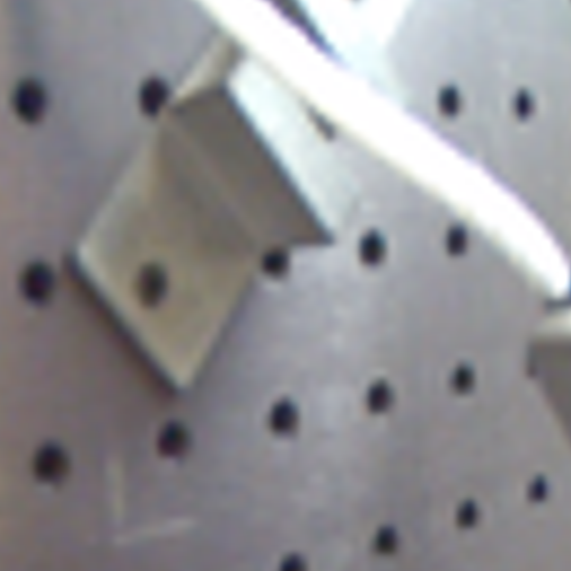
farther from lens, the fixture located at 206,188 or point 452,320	point 452,320
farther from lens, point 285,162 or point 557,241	point 557,241
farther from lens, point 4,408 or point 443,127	point 443,127
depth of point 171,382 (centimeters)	17.2
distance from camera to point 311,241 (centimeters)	16.4
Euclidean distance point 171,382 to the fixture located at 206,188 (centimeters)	2.8
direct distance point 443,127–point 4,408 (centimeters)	10.8
